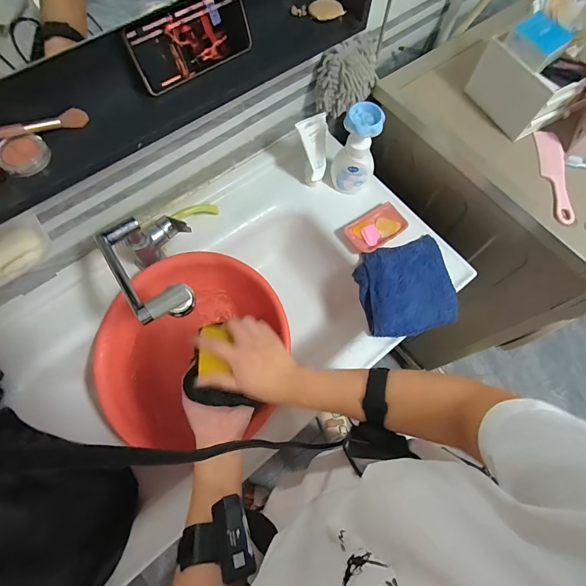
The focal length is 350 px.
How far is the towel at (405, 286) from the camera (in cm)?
69.5
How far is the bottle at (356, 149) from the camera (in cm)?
70.7
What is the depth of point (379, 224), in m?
0.735
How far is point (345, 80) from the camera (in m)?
0.688
